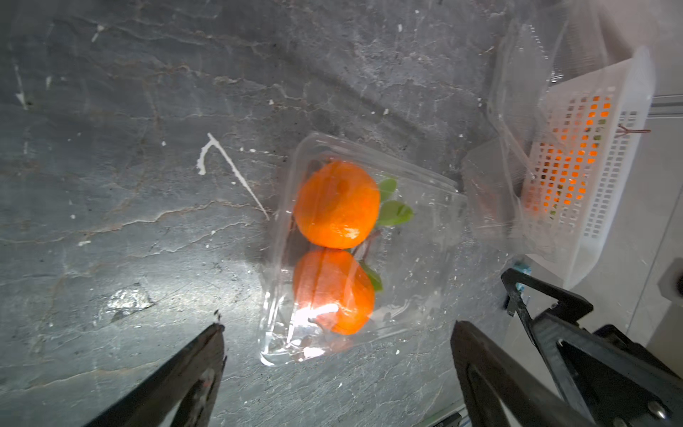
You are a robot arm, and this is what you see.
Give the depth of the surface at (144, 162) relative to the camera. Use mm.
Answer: 138mm.
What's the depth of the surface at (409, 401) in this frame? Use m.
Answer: 0.392m.
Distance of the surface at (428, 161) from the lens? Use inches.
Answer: 11.1in.
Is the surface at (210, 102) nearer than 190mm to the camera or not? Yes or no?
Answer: Yes.
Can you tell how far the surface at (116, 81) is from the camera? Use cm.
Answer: 12.4cm.
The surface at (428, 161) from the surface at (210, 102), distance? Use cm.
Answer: 22.8cm.
